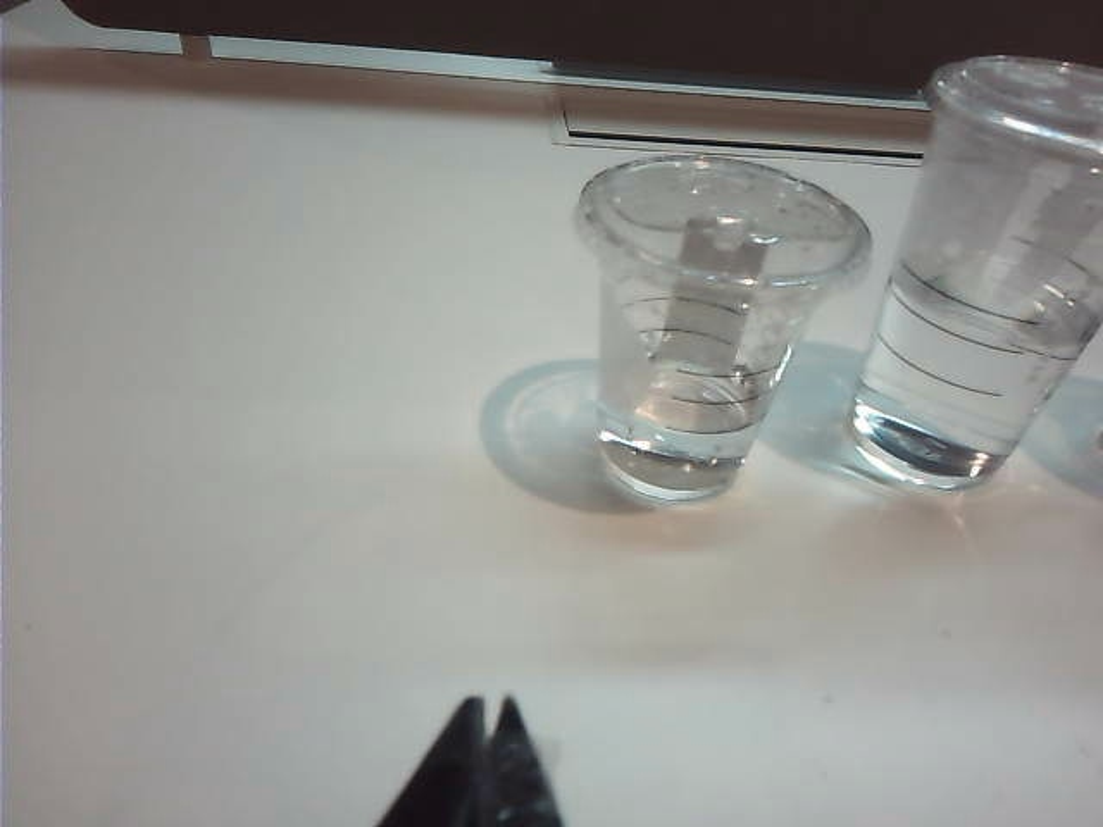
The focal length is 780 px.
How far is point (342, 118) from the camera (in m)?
0.60
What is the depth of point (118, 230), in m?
0.43
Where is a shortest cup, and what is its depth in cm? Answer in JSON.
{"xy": [707, 328], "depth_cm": 24.5}
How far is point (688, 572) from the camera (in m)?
0.27
